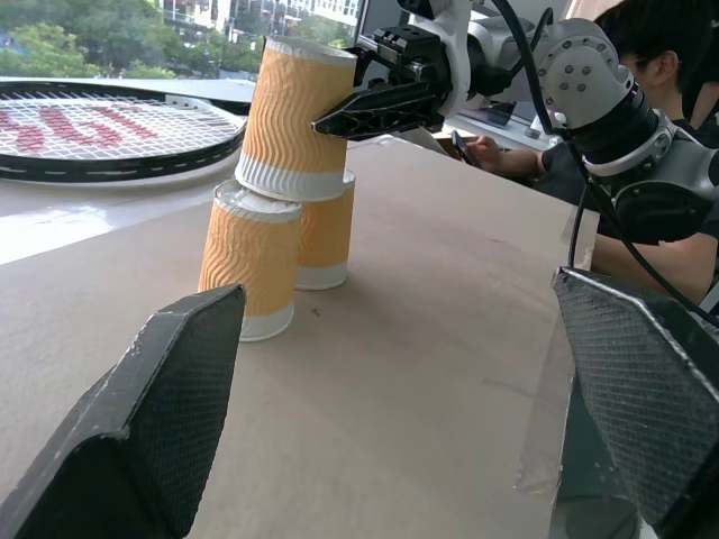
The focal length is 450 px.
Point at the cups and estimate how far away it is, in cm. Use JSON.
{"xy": [254, 258], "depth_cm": 23.7}
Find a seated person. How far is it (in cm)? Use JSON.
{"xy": [664, 45], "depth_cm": 84.6}
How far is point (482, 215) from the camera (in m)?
0.544
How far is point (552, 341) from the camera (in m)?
0.331
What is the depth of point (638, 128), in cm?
32.8
